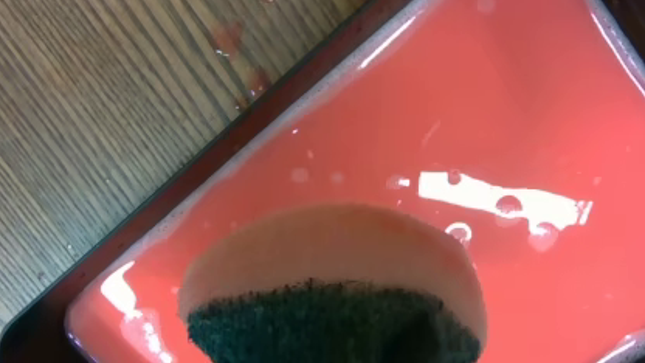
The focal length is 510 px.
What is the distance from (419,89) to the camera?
19.6 cm

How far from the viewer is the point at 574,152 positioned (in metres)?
0.196

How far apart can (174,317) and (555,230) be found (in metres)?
0.167

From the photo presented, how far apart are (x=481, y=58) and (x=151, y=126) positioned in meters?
0.134

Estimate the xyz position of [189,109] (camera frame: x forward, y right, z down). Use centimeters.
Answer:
(21.0, -5.4, -2.9)

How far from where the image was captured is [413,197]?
0.668ft

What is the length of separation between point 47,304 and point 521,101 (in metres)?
0.201

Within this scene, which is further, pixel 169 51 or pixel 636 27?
pixel 169 51

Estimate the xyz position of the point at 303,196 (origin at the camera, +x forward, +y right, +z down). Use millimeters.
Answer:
(206, -8, 6)

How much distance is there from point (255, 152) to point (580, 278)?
0.144m

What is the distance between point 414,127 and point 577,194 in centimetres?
7.1

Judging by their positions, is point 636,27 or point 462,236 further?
point 462,236

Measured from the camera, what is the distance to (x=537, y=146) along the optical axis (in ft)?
0.644

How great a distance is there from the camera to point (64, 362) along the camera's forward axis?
0.701 feet

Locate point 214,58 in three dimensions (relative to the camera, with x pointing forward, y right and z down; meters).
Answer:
(0.205, -0.043, -0.049)

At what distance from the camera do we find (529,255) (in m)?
0.205

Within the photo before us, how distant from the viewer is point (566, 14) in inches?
7.33

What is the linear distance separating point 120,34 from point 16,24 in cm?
4.3

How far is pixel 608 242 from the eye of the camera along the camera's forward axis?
20.1cm

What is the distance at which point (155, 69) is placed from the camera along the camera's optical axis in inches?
8.18
